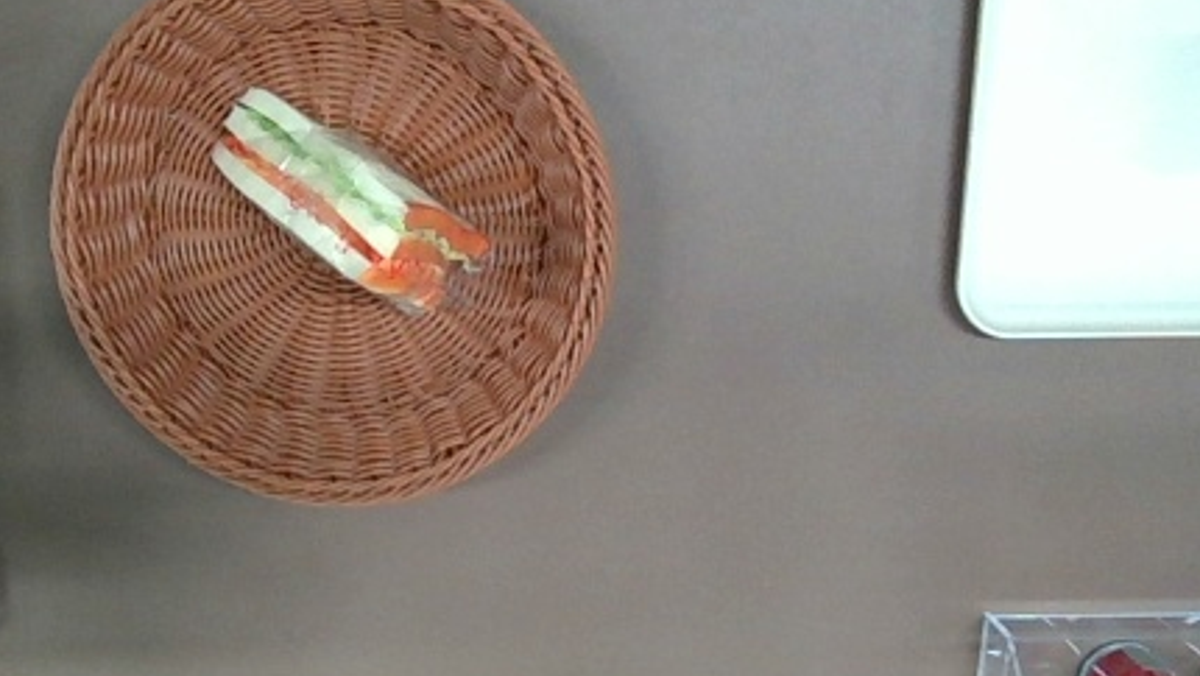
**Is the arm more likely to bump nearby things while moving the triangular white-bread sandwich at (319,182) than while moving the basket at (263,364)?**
no

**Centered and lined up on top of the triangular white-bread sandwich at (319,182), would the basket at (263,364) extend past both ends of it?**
yes

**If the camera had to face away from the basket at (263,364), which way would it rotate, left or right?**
right

